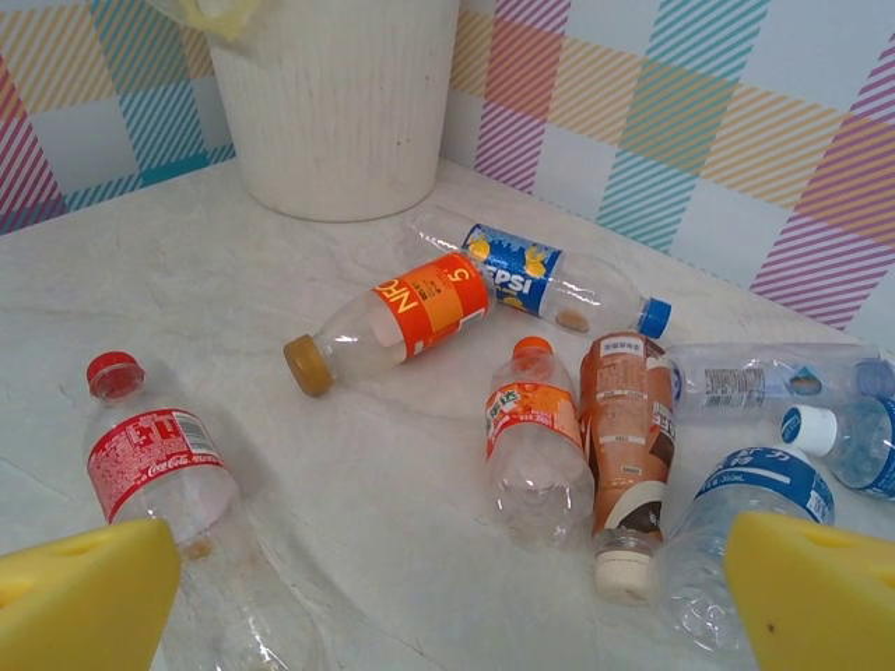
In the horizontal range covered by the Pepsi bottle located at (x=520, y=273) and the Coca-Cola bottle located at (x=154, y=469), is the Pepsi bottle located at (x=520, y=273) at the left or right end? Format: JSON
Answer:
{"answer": "right"}
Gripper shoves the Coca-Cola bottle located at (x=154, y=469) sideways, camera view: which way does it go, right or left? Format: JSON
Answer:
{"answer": "left"}
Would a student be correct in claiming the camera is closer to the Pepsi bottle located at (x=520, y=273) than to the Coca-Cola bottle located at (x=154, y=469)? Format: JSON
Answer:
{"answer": "no"}
